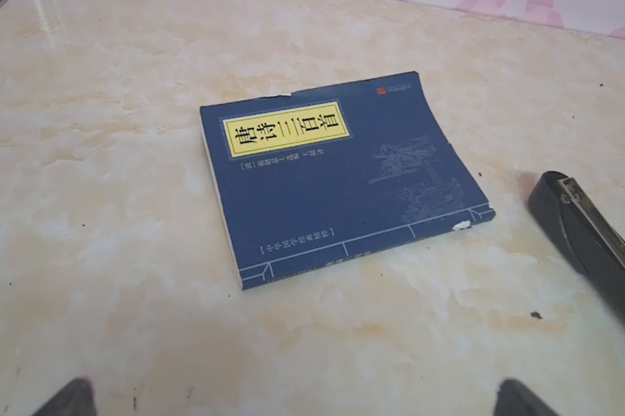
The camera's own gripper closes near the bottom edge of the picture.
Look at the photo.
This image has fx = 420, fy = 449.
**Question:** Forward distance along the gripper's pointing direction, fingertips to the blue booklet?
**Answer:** 0.199 m.

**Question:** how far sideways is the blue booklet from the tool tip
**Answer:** Right 0.039 m.

